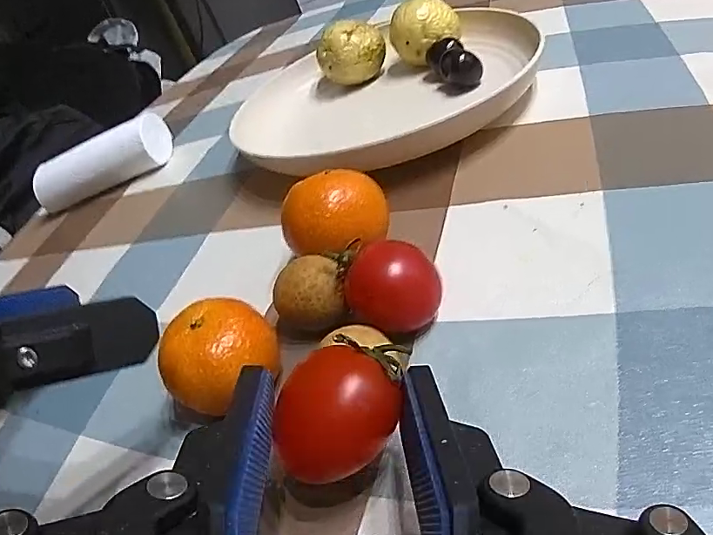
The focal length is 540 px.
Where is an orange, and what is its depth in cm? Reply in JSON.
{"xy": [217, 353], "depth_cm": 17.1}
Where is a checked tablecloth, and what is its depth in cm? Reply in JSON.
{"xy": [700, 219], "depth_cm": 17.7}
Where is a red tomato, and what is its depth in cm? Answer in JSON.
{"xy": [337, 412], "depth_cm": 12.3}
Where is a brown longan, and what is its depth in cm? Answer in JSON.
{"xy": [309, 292], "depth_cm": 19.8}
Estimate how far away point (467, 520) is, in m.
0.07
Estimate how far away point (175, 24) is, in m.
2.55
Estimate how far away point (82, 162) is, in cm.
43.0
